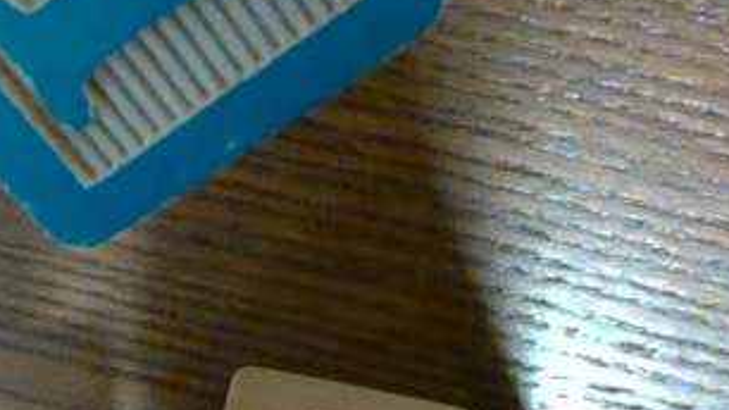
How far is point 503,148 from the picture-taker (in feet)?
0.285

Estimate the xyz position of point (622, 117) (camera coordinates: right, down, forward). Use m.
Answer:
(0.027, -0.009, 0.087)

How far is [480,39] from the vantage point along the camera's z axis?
82 mm

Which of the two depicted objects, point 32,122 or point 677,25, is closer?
point 32,122

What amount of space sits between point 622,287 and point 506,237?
1.6 cm

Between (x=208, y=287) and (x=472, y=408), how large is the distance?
0.037m

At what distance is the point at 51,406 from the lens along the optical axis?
0.308 ft

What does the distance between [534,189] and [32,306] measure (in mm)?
60

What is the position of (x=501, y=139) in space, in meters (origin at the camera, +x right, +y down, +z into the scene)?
(0.014, -0.007, 0.086)

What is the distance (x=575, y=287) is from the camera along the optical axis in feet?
0.309

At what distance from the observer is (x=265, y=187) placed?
0.085 m

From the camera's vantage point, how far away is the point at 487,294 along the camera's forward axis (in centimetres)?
9.4

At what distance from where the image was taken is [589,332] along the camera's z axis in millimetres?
97

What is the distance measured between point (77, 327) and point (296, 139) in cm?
3.6

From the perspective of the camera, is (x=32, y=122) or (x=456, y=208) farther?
(x=456, y=208)

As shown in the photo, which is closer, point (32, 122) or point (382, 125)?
point (32, 122)

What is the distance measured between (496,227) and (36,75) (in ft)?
0.188

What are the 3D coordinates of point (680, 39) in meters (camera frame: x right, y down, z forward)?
(0.032, -0.017, 0.084)

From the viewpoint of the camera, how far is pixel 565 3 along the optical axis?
8.1cm

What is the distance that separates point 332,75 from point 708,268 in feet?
0.210

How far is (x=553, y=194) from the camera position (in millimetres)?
90
